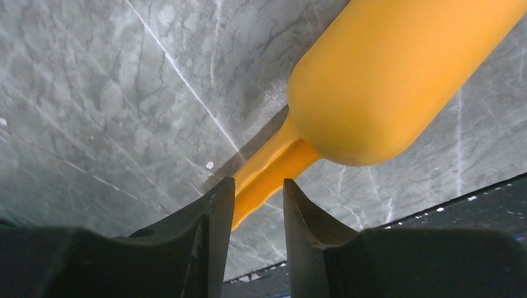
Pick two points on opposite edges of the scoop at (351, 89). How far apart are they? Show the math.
True span ≈ 5.4 cm
Endpoints: (308, 52), (412, 142)
Apparent span = √((412 - 308)² + (142 - 52)²) = 138 px
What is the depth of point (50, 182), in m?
0.226
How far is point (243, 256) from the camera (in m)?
0.280
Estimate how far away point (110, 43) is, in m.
0.134
